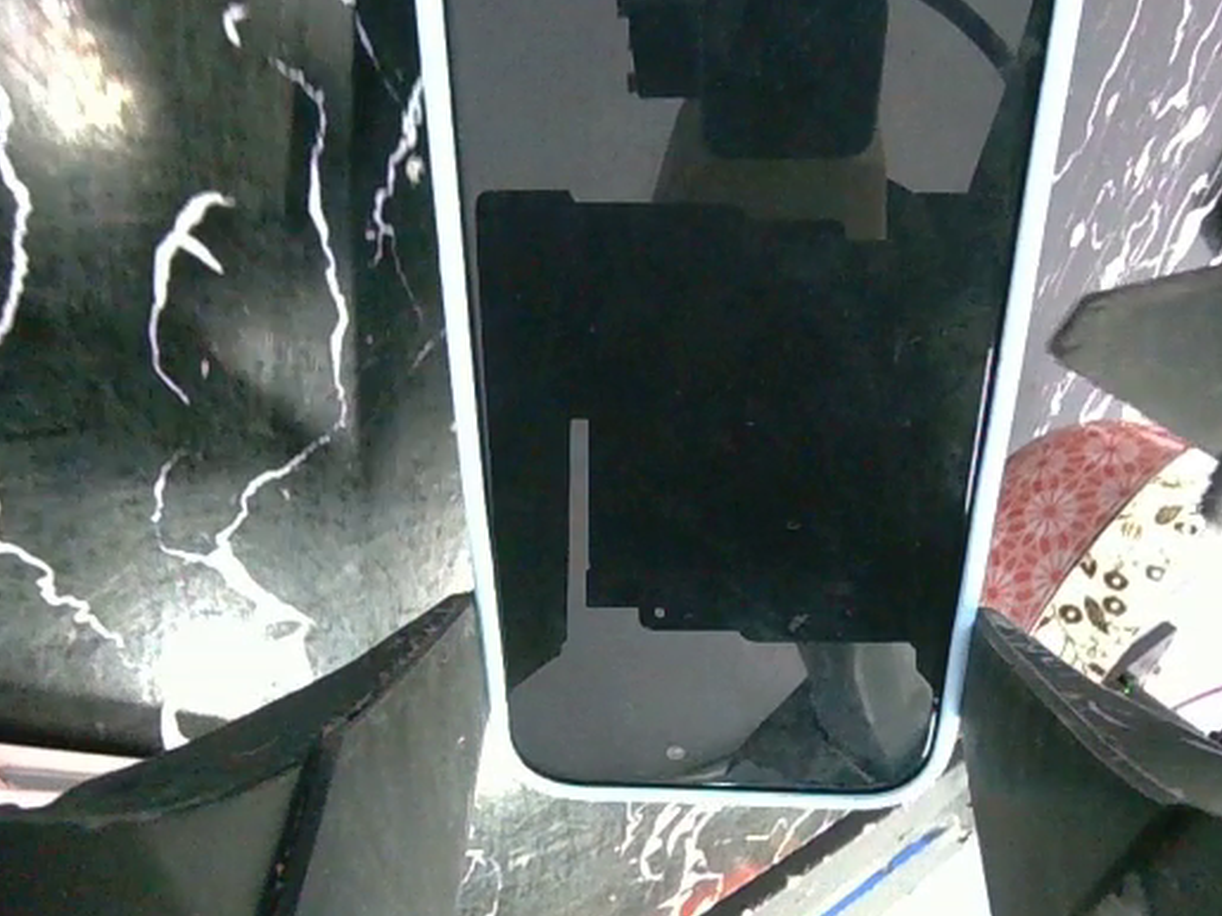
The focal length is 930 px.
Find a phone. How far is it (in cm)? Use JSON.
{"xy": [743, 162], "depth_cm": 10.7}
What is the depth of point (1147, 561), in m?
0.320
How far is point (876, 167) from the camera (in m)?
0.108
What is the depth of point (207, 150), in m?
0.107
